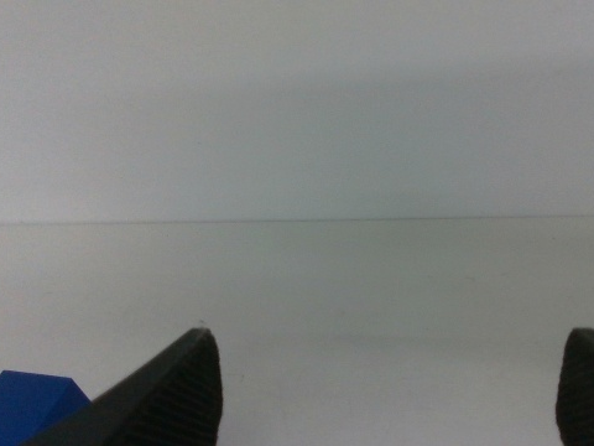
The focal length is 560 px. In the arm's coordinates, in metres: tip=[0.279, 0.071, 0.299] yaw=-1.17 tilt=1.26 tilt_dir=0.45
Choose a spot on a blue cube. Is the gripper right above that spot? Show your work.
Blue cube: at (26, 406)
Where the gripper would land: below the picture
Error right in the picture ≈ -0.218 m
Error up in the picture ≈ 0.111 m
Picture right, in the arm's axes = (cos(yaw), sin(yaw)) = (cos(-1.17), sin(-1.17)) = (0.390, -0.921)
Picture up, in the arm's axes = (-sin(yaw), cos(yaw)) = (0.921, 0.390)
Move = error right × picture right + error up × picture up = -0.218 × (0.390, -0.921) + 0.111 × (0.921, 0.390) = (0.017, 0.244) m
New position = tip + move = (0.279, 0.071) + (0.017, 0.244) = (0.296, 0.315) m
Length of the move = √(0.017² + 0.244²) = 0.245 m
Lined up (within 0.02 m)? 0.245 ≥ 0.02, so no
